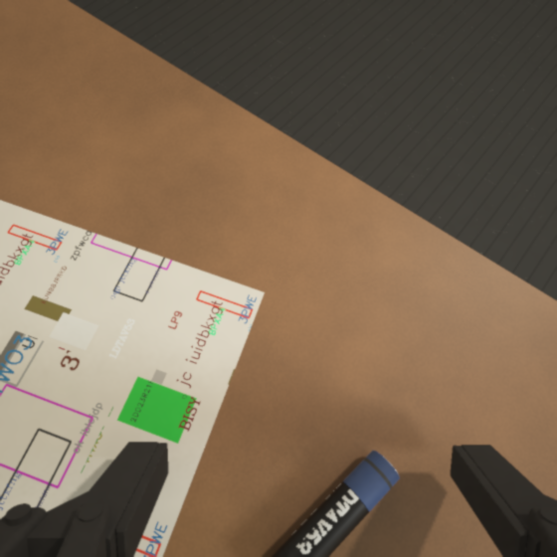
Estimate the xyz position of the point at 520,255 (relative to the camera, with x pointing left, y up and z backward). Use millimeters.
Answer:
(-657, 63, -1085)

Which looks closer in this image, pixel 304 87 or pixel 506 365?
pixel 506 365

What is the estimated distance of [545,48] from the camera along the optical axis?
1.399 m

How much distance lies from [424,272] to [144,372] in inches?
4.16

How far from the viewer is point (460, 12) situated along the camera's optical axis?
1.441 metres

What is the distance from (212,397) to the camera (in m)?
0.129

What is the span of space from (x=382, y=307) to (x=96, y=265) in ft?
0.340

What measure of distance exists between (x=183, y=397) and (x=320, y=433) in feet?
0.149

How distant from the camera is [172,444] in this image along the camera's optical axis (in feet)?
0.404

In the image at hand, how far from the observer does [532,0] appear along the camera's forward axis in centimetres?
149.3

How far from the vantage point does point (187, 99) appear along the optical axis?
17.4 cm

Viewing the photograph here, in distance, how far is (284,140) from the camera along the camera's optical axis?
169 millimetres

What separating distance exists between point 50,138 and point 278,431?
0.144 metres

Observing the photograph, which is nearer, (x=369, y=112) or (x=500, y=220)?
(x=500, y=220)

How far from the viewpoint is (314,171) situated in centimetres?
16.4

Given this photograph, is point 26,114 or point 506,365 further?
point 26,114

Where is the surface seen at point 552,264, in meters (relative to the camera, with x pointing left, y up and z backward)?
(-0.741, 0.039, -1.081)
